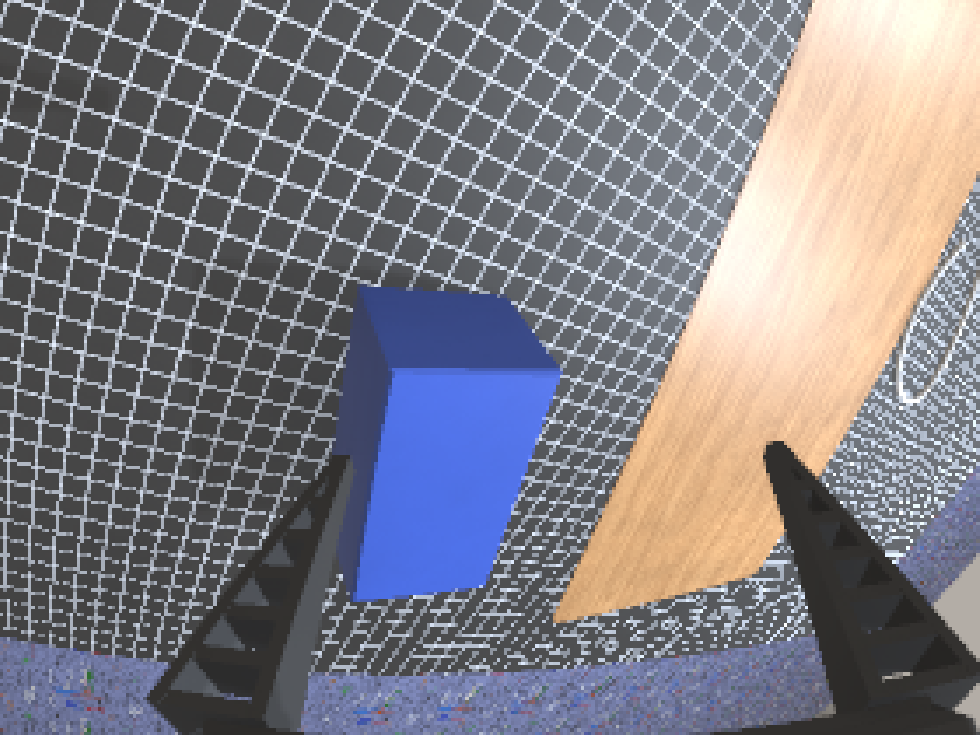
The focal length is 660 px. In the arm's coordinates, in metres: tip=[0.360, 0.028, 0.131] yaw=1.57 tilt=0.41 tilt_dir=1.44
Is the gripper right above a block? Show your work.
Block: at (435, 435)
Going straight down, the gripper lands at: (421, 241)
Gap right in the image: about -0.016 m, ignoring height (the point only appears right of the landing spot because of the viewpoint)
Gap up in the image: about -0.042 m
Image right, in the arm's axes = (cos(yaw), sin(yaw)) = (cos(1.57), sin(1.57)) = (0.001, 1.000)
Image up, in the arm's axes = (-sin(yaw), cos(yaw)) = (-1.000, 0.001)
Move = gap right * image right + gap up * image up = -0.016 * (0.001, 1.000) + (-0.042) * (-1.000, 0.001) = (0.042, -0.016) m
New position = tip + move = (0.360, 0.028) + (0.042, -0.016) = (0.402, 0.012) m
Distance to move = sqrt(0.042^2 + (-0.016)^2) = 0.045 m
Lined up (within 0.02 m)? 0.045 >= 0.02, so no
